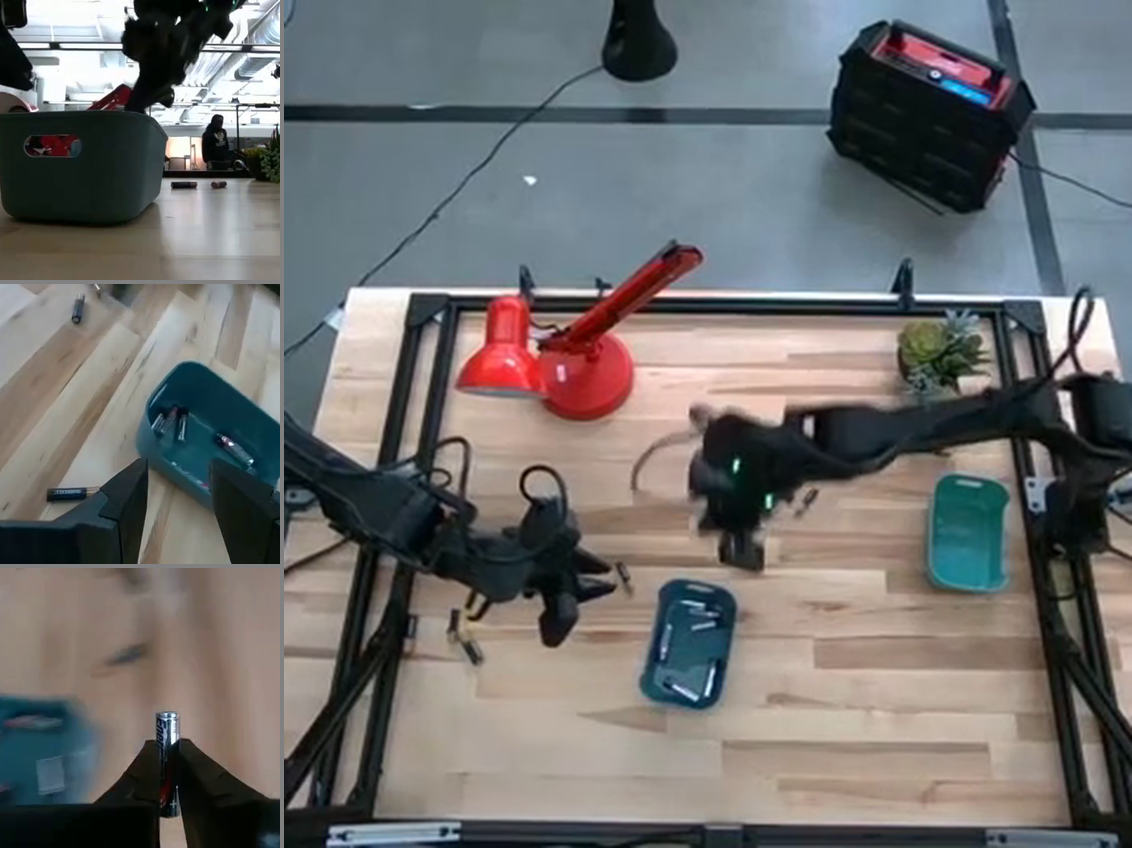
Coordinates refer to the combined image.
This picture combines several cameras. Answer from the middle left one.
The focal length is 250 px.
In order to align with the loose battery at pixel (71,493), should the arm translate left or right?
left
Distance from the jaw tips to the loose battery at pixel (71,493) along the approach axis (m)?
0.075 meters
